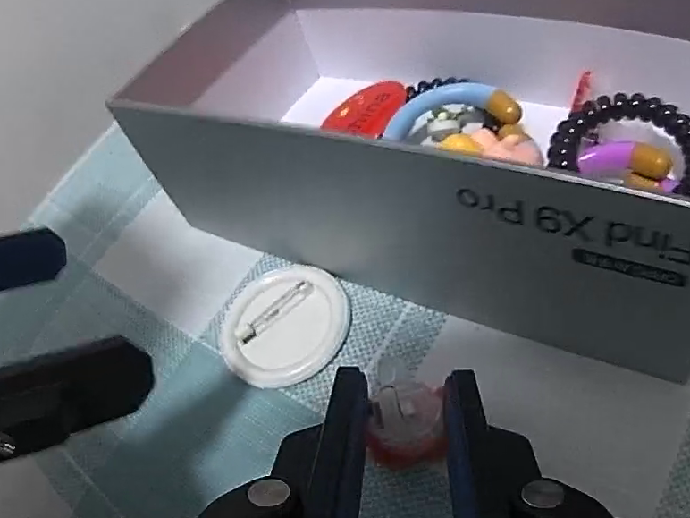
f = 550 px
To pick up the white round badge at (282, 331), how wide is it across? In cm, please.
4.2 centimetres
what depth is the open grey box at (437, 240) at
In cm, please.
12.4 centimetres
